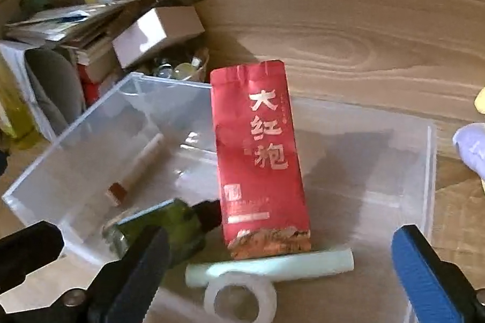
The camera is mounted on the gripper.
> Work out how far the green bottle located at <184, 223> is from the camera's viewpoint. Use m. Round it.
0.20 m.
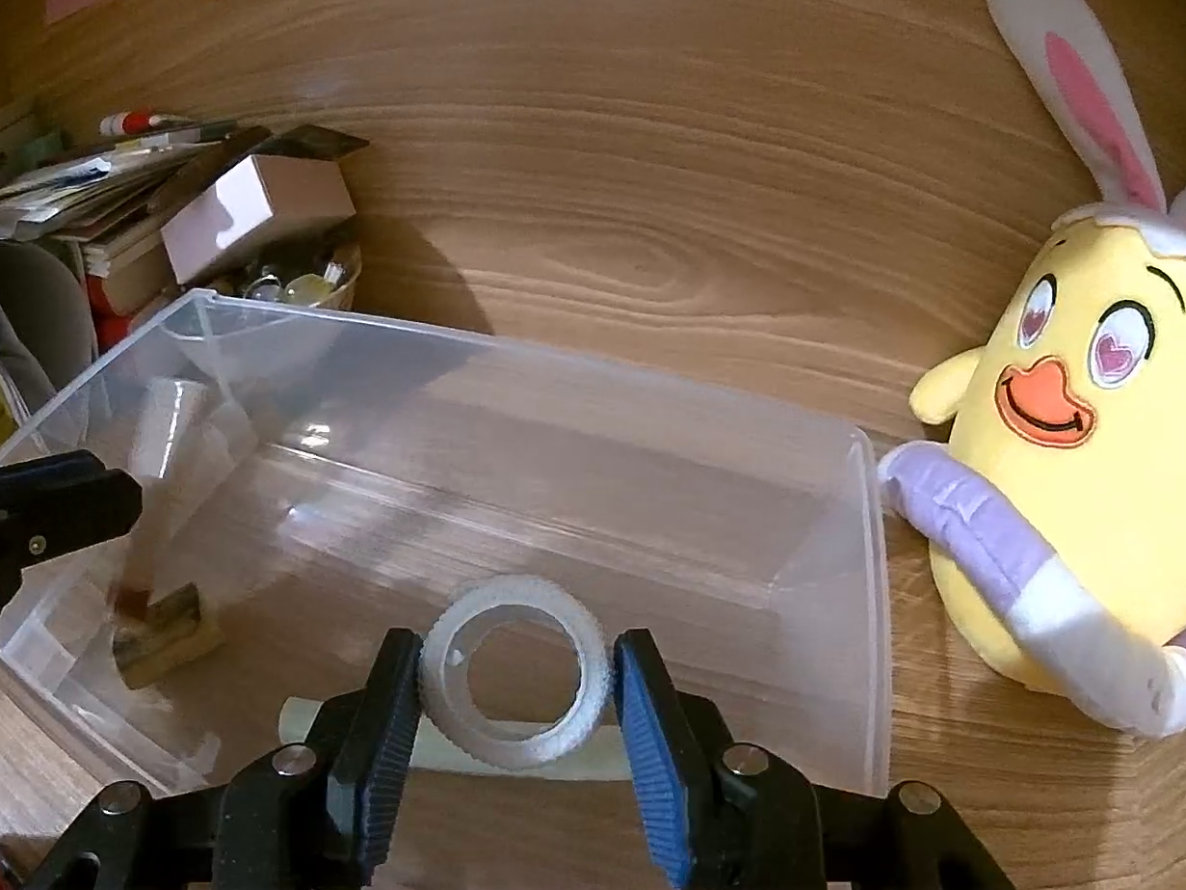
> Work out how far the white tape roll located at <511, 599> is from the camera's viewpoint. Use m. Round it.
0.11 m.
